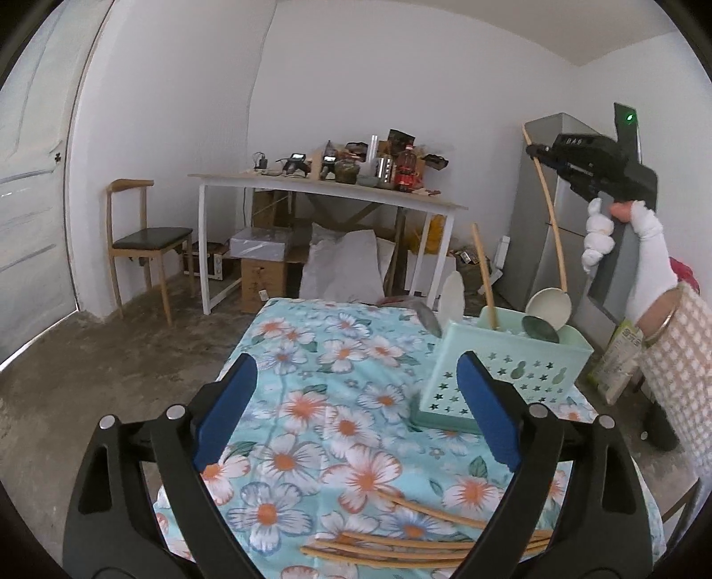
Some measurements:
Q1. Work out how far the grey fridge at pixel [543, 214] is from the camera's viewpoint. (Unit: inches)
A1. roughly 65.2 inches

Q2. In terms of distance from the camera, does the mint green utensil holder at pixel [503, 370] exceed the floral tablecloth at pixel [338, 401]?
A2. no

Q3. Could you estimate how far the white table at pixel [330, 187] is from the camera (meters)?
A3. roughly 1.016 meters

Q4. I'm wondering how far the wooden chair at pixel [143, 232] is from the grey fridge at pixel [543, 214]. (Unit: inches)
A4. roughly 102.8 inches

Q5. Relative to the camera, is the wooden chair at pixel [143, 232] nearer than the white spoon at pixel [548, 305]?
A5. no

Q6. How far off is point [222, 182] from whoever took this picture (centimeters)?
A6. roughly 103.9 centimeters

